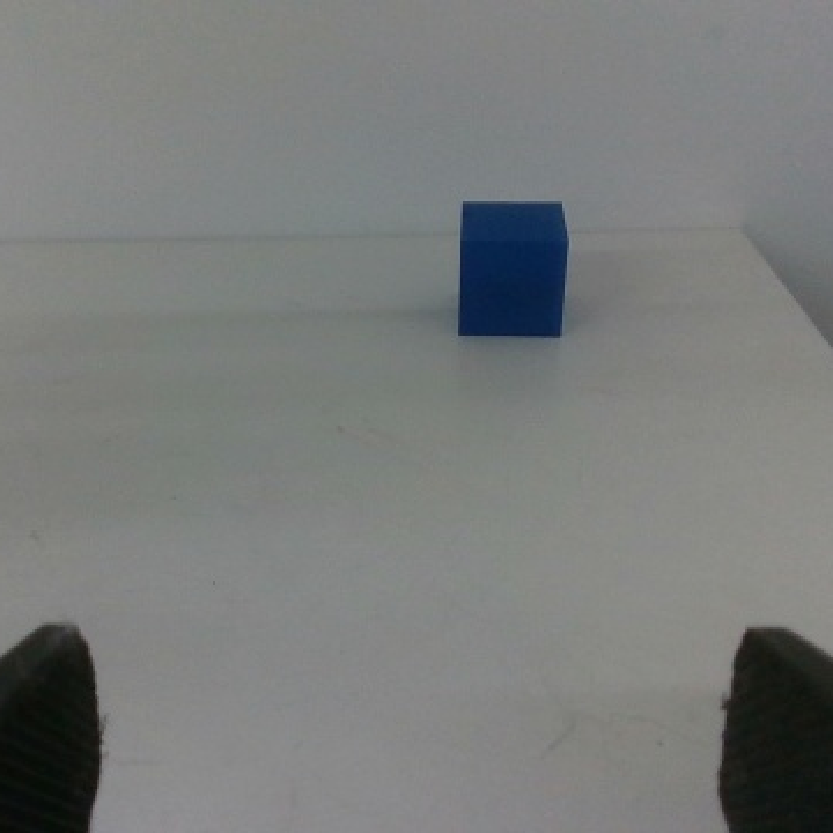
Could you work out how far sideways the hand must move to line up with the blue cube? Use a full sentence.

The lateral shift required before the jaws line up with the blue cube is 2.6 inches to the right.

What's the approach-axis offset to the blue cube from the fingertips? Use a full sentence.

Ignoring sideways offset, the blue cube is ahead of the fingertips along the gripper's axis by 15.4 inches.

